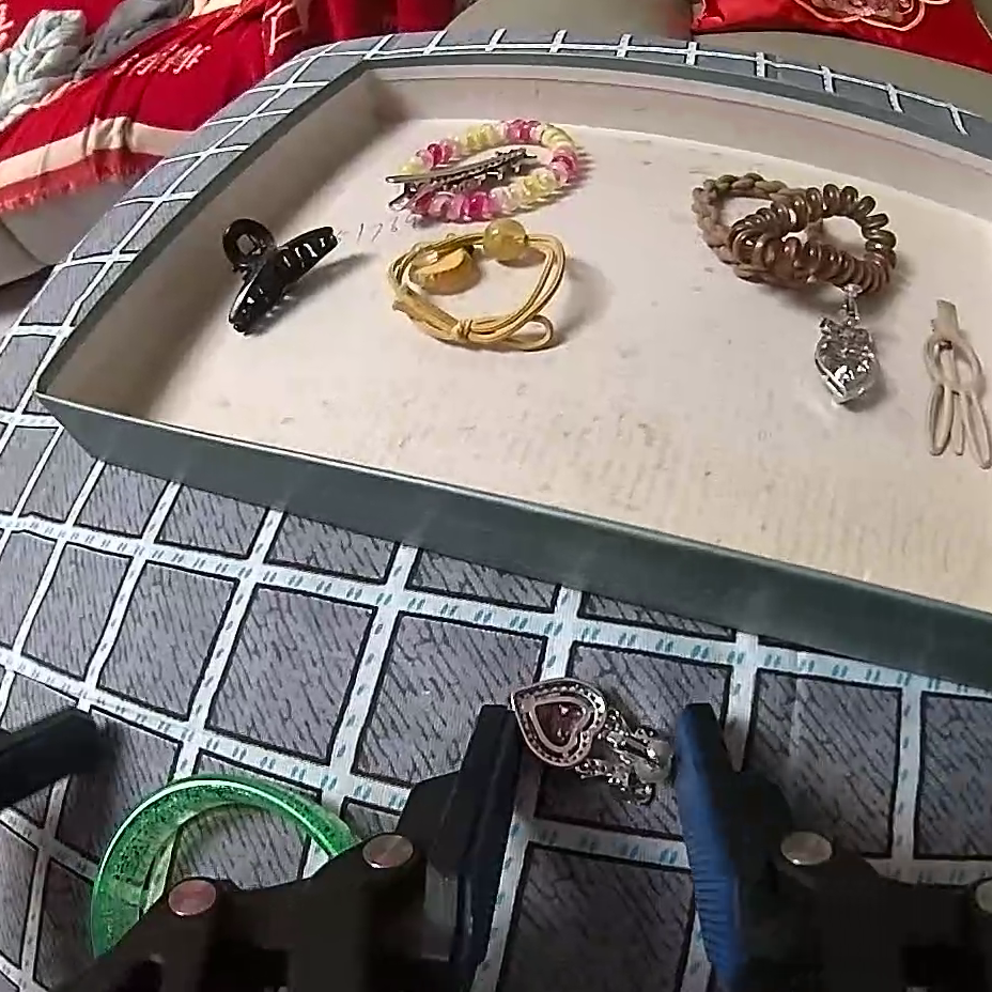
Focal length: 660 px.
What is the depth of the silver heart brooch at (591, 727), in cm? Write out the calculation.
Real span ≈ 1.6 cm
Edges: (572, 770), (606, 697)
Span in the image = √((606 − 572)² + (770 − 697)²) = 81 px
Depth = focal length × real span / span in the image = 660 × 1.6 / 81 = 13.0 cm
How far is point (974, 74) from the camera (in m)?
0.496
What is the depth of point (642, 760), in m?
0.124
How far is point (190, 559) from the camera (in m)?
0.148
